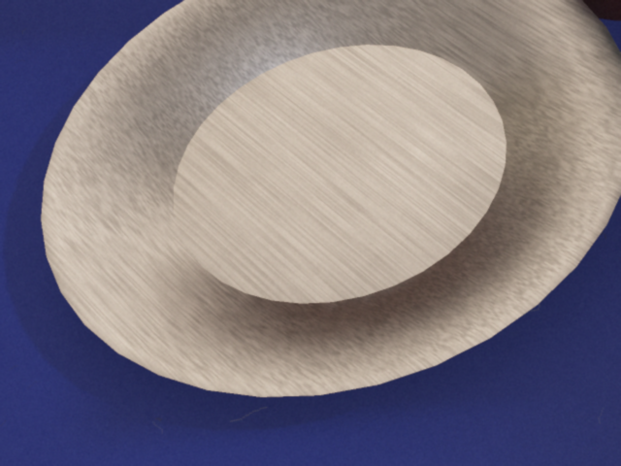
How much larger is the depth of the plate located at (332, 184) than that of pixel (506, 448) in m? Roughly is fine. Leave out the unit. 0.08
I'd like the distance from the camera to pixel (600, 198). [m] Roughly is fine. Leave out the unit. 0.52
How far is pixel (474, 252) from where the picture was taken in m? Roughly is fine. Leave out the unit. 0.53
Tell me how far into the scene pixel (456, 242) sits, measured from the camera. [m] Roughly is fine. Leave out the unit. 0.54
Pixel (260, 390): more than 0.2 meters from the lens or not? yes
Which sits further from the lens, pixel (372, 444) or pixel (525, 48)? pixel (525, 48)
